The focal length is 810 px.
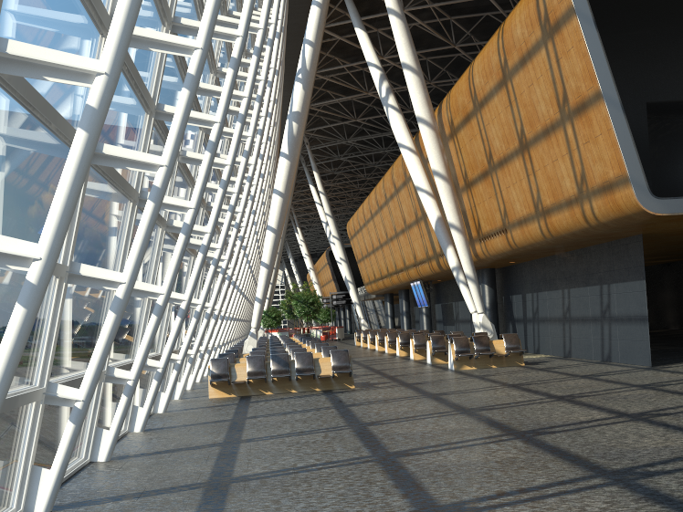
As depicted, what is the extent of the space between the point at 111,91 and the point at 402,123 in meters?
24.6

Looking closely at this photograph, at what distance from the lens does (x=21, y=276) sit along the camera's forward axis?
20.2 feet

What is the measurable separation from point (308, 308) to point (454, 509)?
5169 cm

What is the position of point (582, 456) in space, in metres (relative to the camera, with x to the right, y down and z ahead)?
(2.44, 2.05, 8.18)

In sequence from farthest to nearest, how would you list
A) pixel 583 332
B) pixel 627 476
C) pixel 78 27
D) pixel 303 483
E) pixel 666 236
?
pixel 583 332, pixel 666 236, pixel 303 483, pixel 627 476, pixel 78 27

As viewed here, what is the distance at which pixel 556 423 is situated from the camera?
34.7 feet

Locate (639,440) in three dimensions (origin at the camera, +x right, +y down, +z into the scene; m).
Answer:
(3.30, 2.05, 8.95)

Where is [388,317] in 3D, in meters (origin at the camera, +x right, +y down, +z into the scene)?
(3.10, 4.07, 53.35)

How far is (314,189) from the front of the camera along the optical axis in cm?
6245

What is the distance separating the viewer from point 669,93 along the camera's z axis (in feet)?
70.3

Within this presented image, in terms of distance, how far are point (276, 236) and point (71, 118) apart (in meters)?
18.3

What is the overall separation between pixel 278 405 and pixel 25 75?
11.1 m

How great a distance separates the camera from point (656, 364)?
19.1 metres

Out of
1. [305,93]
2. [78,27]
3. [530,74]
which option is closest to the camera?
[78,27]

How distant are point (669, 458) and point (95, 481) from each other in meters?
5.85

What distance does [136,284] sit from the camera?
32.5ft

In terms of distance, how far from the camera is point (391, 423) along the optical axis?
11.5m

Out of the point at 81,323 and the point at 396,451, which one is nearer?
the point at 81,323

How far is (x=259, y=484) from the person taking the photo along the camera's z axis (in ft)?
25.3

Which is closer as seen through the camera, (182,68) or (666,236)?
(182,68)

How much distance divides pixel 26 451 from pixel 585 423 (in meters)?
6.90

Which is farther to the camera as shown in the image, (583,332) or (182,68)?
(583,332)

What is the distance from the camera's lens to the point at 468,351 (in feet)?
70.4
